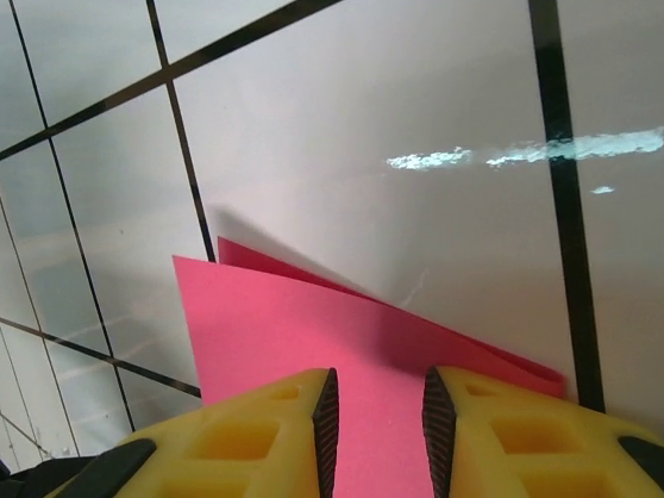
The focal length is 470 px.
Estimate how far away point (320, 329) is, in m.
0.109
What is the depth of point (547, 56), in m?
0.066
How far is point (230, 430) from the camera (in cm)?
7.1
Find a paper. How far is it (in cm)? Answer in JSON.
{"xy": [268, 322], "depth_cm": 12.1}
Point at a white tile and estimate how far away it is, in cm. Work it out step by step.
Pixel: (121, 165)
Edge pixels: (109, 112), (175, 378)
Apparent size = √((175 - 109)² + (378 - 112)²) = 274 px
True size ≈ 9.4 cm
Distance = focal length · true size / apparent size = 470 · 9.4 / 274 = 16.1 cm
